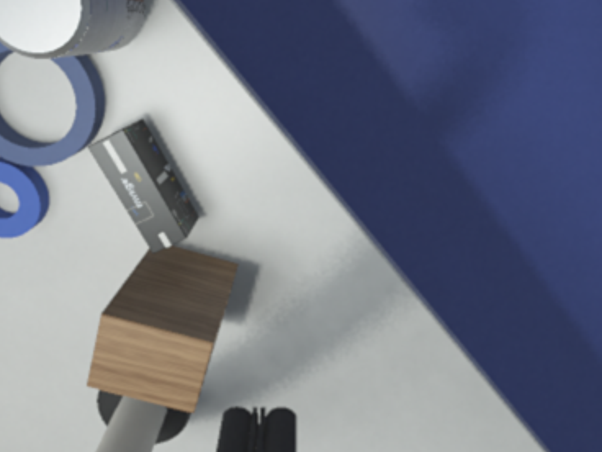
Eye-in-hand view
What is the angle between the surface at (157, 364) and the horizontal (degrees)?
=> approximately 0°
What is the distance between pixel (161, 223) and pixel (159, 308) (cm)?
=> approximately 7.4 centimetres
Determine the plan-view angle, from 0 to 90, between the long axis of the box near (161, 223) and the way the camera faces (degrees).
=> approximately 29°
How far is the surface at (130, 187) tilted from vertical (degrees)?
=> approximately 90°
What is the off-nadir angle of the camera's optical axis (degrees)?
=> approximately 19°
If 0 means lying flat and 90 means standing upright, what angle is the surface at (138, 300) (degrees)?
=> approximately 90°
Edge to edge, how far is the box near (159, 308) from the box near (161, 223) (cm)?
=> approximately 1.2 centimetres
